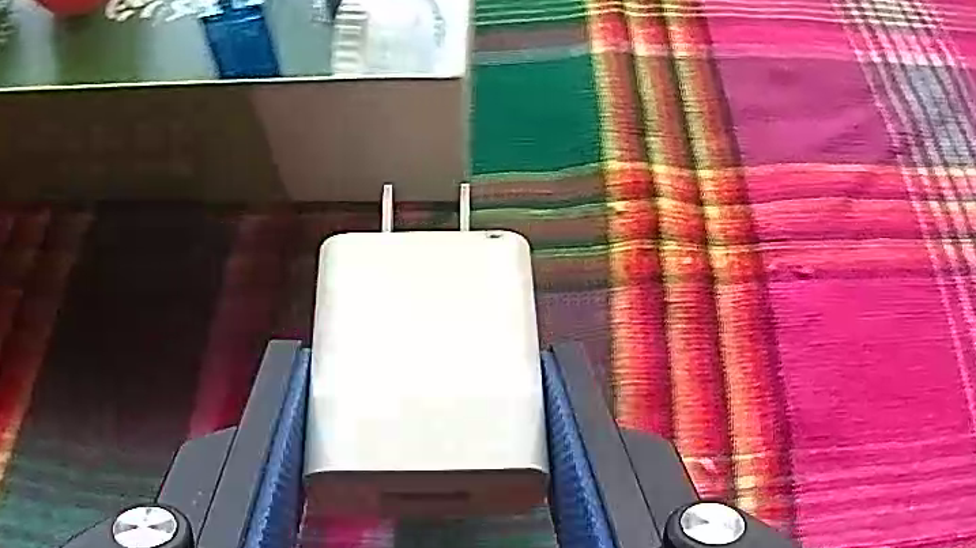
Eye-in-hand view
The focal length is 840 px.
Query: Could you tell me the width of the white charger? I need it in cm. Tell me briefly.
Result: 3.1 cm or so.
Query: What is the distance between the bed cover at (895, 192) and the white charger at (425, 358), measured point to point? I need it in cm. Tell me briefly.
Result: Somewhere around 11.5 cm.
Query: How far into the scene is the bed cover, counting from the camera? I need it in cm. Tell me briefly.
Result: Approximately 16.0 cm.
